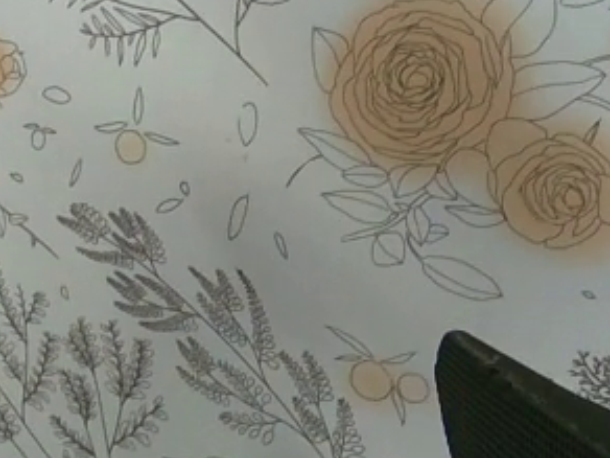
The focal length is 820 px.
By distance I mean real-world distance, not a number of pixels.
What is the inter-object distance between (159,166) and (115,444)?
0.087 meters

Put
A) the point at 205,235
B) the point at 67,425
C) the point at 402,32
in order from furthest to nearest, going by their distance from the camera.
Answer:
1. the point at 67,425
2. the point at 205,235
3. the point at 402,32

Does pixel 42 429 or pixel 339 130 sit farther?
pixel 42 429

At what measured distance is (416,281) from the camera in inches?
8.32

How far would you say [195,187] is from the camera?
218mm

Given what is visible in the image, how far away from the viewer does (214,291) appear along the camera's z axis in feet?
0.734

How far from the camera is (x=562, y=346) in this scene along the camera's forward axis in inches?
8.17

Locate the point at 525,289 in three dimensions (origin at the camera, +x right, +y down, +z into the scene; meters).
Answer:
(0.053, 0.015, 0.206)

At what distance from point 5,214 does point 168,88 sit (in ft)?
0.209

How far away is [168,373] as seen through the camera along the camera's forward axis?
23.3cm

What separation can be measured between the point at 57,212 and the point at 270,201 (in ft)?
0.207

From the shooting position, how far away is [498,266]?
0.677 ft

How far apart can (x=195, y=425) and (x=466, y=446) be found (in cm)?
11.6

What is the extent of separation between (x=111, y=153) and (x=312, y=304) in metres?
0.068

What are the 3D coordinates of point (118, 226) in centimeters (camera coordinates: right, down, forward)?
(-5.2, -0.1, 22.5)

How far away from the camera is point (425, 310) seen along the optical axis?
21.2 centimetres

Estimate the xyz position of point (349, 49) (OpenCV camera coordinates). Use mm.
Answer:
(10, -43, 202)

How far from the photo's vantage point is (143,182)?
0.221 metres

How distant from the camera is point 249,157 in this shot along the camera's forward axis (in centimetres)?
21.3

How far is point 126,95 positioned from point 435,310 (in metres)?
0.098

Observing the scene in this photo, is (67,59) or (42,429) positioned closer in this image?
(67,59)

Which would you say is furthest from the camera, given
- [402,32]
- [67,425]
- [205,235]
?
[67,425]

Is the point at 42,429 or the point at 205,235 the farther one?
the point at 42,429
